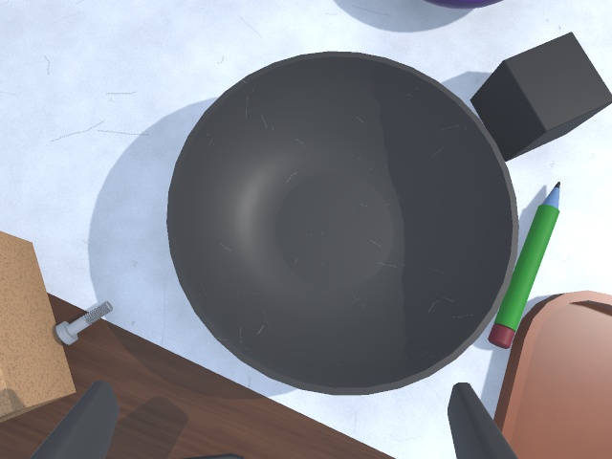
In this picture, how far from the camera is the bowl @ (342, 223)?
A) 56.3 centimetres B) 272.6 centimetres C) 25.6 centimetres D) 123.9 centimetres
C
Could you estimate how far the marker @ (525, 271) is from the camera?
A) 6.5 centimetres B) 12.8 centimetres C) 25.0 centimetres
C
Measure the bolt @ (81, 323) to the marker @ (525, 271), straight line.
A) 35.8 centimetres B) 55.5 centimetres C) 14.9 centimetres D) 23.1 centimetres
D
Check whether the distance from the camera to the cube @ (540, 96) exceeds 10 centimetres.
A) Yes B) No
A
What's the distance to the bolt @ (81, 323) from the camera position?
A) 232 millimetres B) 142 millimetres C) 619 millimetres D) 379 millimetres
A
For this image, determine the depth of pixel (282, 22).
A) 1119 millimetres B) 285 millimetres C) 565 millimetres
B
